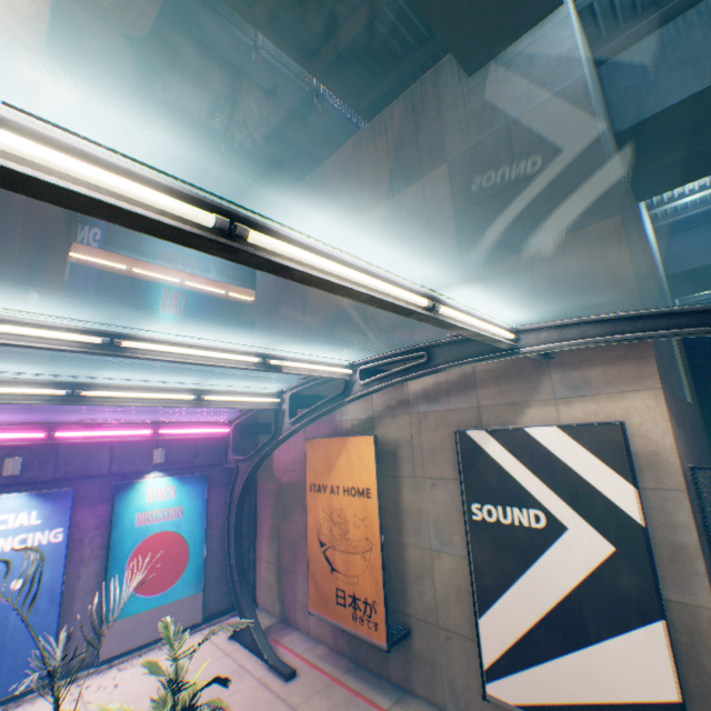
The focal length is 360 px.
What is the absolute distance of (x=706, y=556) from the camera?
216 inches

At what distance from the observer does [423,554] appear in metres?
7.99

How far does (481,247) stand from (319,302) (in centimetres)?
566

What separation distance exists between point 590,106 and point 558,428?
603 centimetres

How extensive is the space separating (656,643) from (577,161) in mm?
7660

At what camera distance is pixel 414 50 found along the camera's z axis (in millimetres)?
9469

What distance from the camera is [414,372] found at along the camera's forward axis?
22.7 ft

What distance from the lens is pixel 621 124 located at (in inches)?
371

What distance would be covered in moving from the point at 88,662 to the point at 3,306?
15109 mm

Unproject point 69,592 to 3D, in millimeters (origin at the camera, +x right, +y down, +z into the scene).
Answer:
(-7286, 6041, 9055)

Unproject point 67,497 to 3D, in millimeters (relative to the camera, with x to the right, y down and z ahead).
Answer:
(-7527, 3698, 9281)

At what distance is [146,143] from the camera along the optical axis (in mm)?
11914

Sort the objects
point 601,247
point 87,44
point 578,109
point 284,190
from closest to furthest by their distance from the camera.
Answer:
1. point 601,247
2. point 578,109
3. point 87,44
4. point 284,190

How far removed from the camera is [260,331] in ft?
47.2

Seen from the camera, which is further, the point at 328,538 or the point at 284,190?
the point at 284,190

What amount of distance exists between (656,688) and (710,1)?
13995mm

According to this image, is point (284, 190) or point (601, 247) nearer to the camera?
point (601, 247)

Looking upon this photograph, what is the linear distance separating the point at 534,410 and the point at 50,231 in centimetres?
1605

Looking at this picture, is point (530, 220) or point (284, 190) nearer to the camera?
point (530, 220)

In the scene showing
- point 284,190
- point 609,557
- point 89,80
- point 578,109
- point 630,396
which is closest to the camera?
point 609,557

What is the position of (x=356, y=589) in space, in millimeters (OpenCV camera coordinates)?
(13, 5360, 8148)

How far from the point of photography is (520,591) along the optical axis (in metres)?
5.73

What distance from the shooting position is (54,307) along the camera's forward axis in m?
26.5
